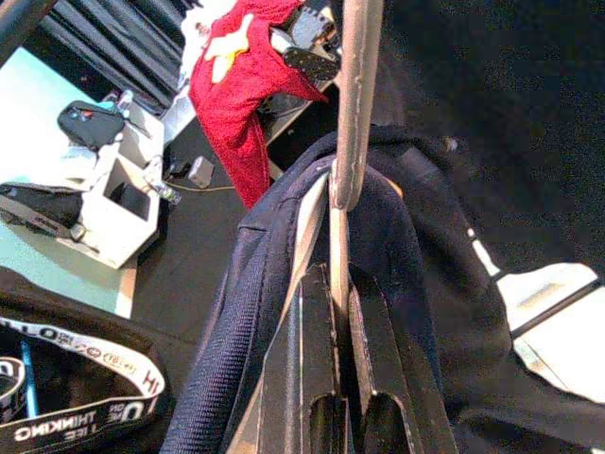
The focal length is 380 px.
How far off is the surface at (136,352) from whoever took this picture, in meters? 0.417 meters.
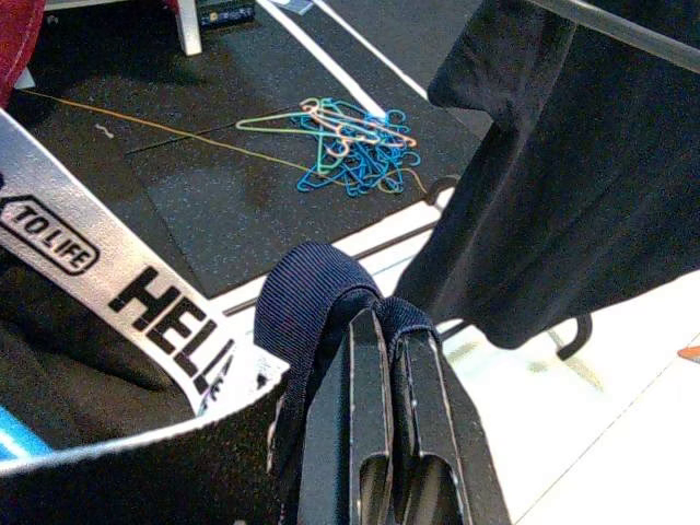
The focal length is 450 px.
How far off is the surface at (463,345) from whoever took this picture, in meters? 0.926 meters.
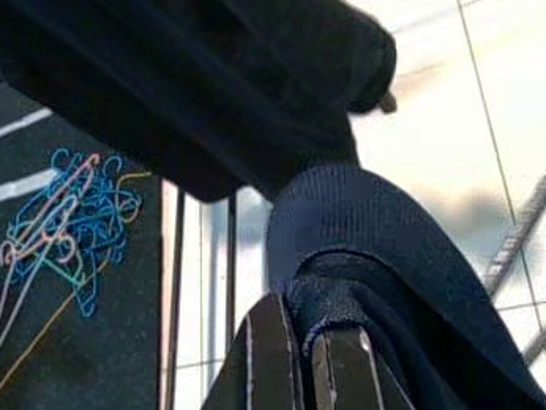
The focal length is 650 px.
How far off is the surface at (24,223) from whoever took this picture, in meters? 1.466 meters.
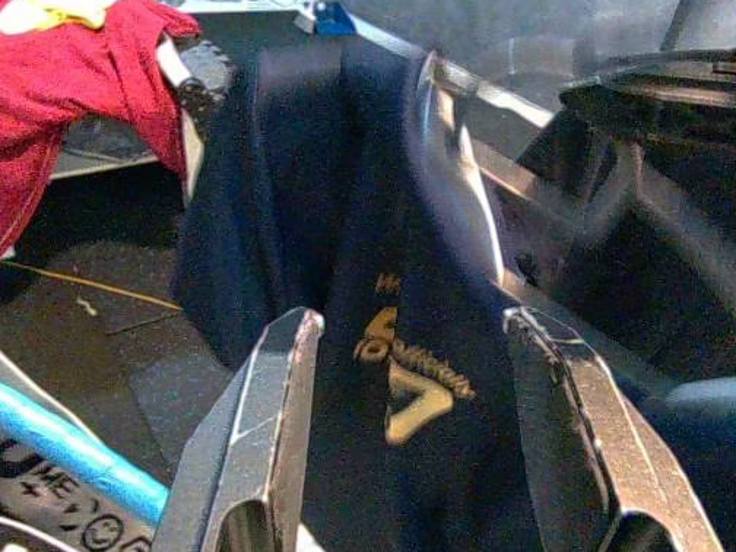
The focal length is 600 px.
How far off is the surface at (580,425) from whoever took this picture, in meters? 0.077 meters.
